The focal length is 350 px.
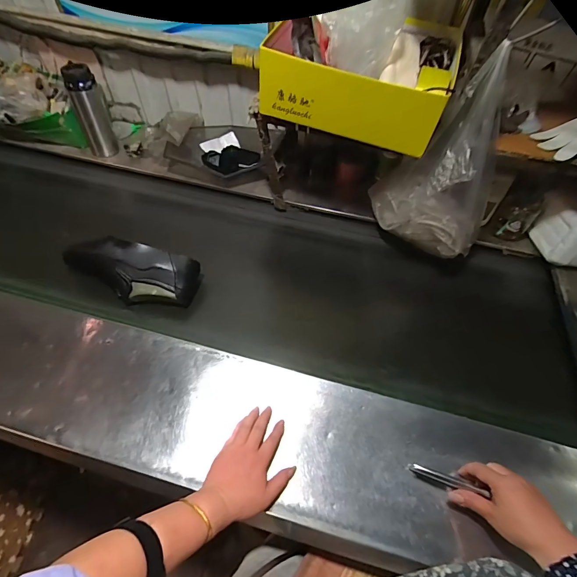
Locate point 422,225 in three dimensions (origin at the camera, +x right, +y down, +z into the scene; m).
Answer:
(0.284, -0.134, 0.737)

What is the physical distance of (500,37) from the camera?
0.52m

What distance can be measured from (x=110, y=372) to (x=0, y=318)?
269mm

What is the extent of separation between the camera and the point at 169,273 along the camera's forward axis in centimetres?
72.7

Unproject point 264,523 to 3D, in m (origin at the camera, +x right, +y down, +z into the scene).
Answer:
(-0.038, 0.365, 0.540)

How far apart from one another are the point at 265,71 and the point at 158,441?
667mm

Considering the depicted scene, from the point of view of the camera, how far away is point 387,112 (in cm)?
60.7

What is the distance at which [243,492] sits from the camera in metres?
0.49

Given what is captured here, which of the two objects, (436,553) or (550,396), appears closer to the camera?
(436,553)

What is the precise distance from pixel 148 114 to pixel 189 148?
0.838 feet

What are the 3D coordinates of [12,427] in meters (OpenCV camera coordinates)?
(-0.445, 0.224, 0.560)

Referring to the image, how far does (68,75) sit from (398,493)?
3.919 ft

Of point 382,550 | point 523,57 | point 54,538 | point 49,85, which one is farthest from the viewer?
point 54,538

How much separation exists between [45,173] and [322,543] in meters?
1.23

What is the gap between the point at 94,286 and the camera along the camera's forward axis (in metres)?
0.85

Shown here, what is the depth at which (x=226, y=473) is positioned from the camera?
0.50 m

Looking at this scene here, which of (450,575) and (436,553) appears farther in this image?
(436,553)

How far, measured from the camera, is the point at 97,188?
3.590 feet

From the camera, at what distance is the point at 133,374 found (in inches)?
24.52

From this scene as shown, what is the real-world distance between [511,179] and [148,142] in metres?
0.98

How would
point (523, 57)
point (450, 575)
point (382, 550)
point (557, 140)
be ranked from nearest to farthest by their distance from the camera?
point (450, 575) → point (382, 550) → point (557, 140) → point (523, 57)

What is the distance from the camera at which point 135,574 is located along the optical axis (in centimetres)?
35.2

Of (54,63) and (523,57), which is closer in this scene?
(523,57)
